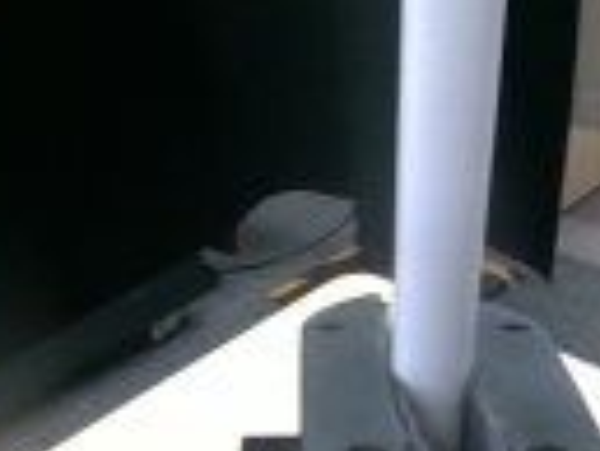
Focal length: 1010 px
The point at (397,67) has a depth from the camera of 5.4 ft.
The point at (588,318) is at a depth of 5.7 ft.
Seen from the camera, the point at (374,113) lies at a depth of 5.5 ft.
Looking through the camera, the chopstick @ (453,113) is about 0.3 ft away.
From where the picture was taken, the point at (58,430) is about 5.5 ft away.
